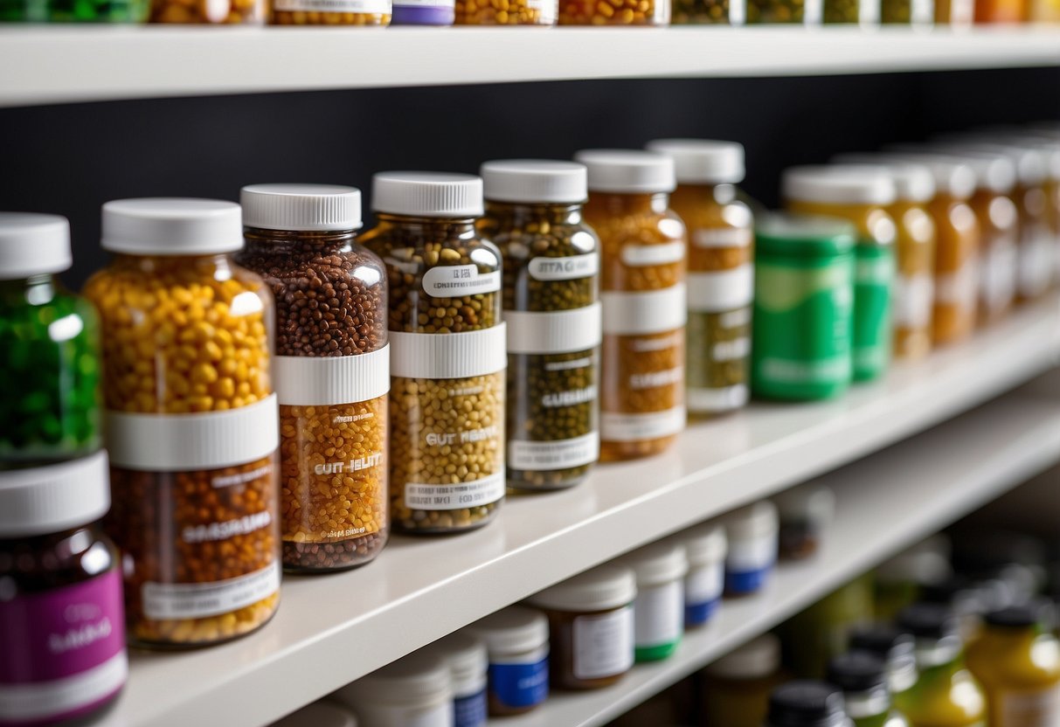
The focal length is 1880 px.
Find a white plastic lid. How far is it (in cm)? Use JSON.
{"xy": [172, 225], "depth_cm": 63.8}
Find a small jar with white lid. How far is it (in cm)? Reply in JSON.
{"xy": [590, 627], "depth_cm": 83.8}
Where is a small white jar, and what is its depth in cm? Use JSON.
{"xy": [658, 598], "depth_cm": 87.3}
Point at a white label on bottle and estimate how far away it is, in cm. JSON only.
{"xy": [209, 596], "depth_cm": 65.6}
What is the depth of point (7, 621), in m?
0.598
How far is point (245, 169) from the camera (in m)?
0.834
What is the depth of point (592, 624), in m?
0.838
